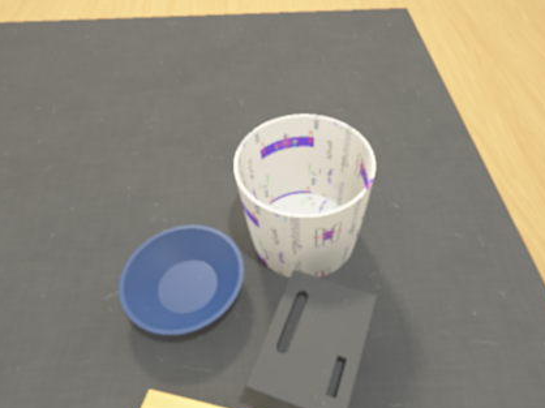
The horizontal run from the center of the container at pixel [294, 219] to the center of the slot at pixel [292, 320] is 9.2 cm.
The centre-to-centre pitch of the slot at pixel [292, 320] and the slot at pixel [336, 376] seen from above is 3.8 cm.
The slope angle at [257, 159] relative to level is 88°.
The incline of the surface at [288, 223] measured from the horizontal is 89°.
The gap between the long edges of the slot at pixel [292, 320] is 0.7 cm.
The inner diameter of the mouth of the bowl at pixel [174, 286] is 7.7 cm.
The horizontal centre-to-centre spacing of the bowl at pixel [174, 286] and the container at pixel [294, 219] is 9.6 cm.
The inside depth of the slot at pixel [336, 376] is 1.0 cm.
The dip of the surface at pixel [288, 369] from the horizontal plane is 0°.
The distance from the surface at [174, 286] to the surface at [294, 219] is 11.5 cm.
